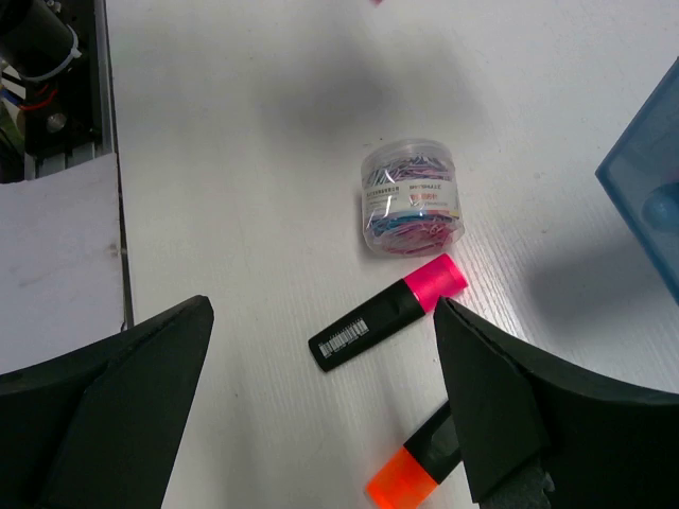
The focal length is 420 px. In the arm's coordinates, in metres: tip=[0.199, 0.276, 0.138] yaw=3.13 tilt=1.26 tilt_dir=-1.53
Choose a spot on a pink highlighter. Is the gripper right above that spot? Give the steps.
Pink highlighter: pixel (387, 314)
Spot straight below the gripper: (361, 354)
Gap right in the picture ~ 0.018 m
Gap up in the picture ~ 0.023 m
Picture right, in the arm's axes = (cos(yaw), sin(yaw)) = (cos(3.13), sin(3.13)) = (-1.000, 0.012)
Picture up, in the arm's axes = (-sin(yaw), cos(yaw)) = (-0.012, -1.000)
Move = gap right * picture right + gap up * picture up = 0.018 * (-1.000, 0.012) + 0.023 * (-0.012, -1.000) = (-0.018, -0.023) m
New position = tip + move = (0.199, 0.276) + (-0.018, -0.023) = (0.181, 0.253) m
Length of the move = sqrt((-0.018)**2 + (-0.023)**2) = 0.029 m
Lined up (within 0.02 m)? 0.029 >= 0.02, so no
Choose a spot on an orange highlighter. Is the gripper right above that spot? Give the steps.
Orange highlighter: pixel (414, 469)
Spot straight below the gripper: (361, 354)
Gap right in the picture ~ 0.029 m
Gap up in the picture ~ -0.063 m
Picture right, in the arm's axes = (cos(yaw), sin(yaw)) = (cos(3.13), sin(3.13)) = (-1.000, 0.012)
Picture up, in the arm's axes = (-sin(yaw), cos(yaw)) = (-0.012, -1.000)
Move = gap right * picture right + gap up * picture up = 0.029 * (-1.000, 0.012) + (-0.063) * (-0.012, -1.000) = (-0.028, 0.063) m
New position = tip + move = (0.199, 0.276) + (-0.028, 0.063) = (0.171, 0.339) m
Length of the move = sqrt((-0.028)**2 + 0.063**2) = 0.069 m
Lined up (within 0.02 m)? 0.069 >= 0.02, so no
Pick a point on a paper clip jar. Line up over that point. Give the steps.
Paper clip jar: pixel (412, 197)
Spot straight below the gripper: (361, 354)
Gap right in the picture ~ 0.035 m
Gap up in the picture ~ 0.080 m
Picture right, in the arm's axes = (cos(yaw), sin(yaw)) = (cos(3.13), sin(3.13)) = (-1.000, 0.012)
Picture up, in the arm's axes = (-sin(yaw), cos(yaw)) = (-0.012, -1.000)
Move = gap right * picture right + gap up * picture up = 0.035 * (-1.000, 0.012) + 0.080 * (-0.012, -1.000) = (-0.036, -0.080) m
New position = tip + move = (0.199, 0.276) + (-0.036, -0.080) = (0.163, 0.196) m
Length of the move = sqrt((-0.036)**2 + (-0.080)**2) = 0.088 m
Lined up to begin with (within 0.02 m)? 0.088 >= 0.02, so no
